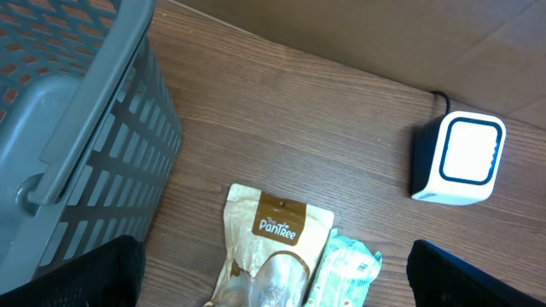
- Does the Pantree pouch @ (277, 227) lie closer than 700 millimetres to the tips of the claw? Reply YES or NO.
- YES
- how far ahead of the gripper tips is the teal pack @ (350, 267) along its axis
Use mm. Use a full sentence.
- Moving straight along its axis, the tool tip reaches the level of the teal pack @ (350, 267) after 197 millimetres.
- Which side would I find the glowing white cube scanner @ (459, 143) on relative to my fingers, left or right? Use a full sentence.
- In the photo, the glowing white cube scanner @ (459, 143) is found to the right of the gripper.
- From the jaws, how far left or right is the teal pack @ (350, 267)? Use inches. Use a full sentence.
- The sideways correction needed to align the end effector with the teal pack @ (350, 267) is 4.1 inches to the right.
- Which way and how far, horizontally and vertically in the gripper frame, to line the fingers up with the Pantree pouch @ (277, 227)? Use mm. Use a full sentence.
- To line the gripper up with the Pantree pouch @ (277, 227) in its own frame, it should move 5 millimetres to the right and 176 millimetres down.
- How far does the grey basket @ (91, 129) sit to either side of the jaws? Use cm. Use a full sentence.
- The off-center distance of the grey basket @ (91, 129) from the gripper centerline is 9.8 centimetres to the left.
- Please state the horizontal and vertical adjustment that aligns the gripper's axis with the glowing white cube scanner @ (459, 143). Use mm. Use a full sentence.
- To center the glowing white cube scanner @ (459, 143) on the tool axis, the gripper moves 242 millimetres to the right and 73 millimetres down.
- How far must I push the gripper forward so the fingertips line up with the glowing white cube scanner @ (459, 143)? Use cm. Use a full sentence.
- Measured along the approach axis, the fingertips are short of the glowing white cube scanner @ (459, 143) by 25.8 centimetres.
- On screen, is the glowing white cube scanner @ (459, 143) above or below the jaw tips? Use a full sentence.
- In the picture, the glowing white cube scanner @ (459, 143) is above the jaw tips.
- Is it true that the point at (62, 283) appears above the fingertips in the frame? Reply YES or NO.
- NO.
